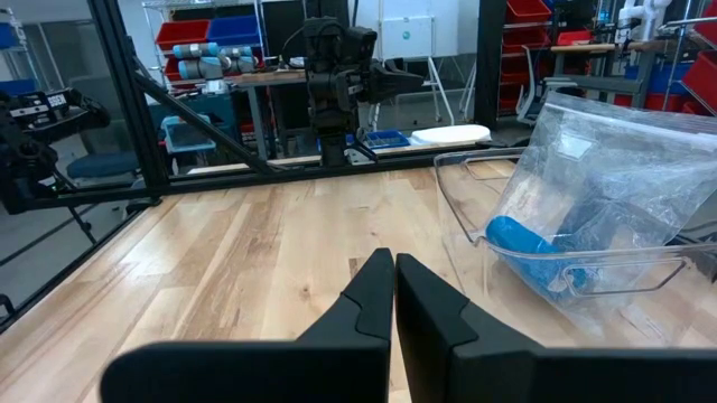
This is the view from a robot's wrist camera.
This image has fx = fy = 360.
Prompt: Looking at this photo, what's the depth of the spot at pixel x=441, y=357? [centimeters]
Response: 6.4

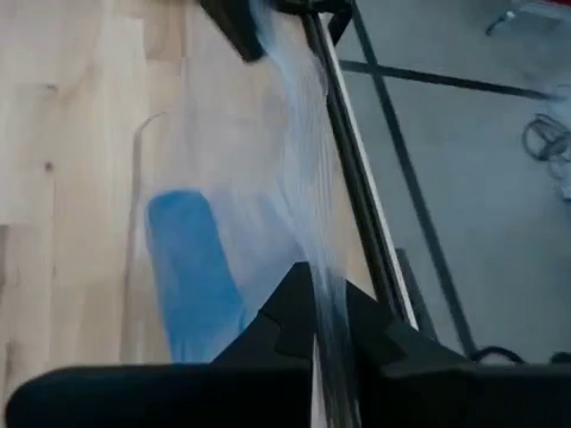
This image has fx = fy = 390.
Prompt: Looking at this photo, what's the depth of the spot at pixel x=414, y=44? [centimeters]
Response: 222.2

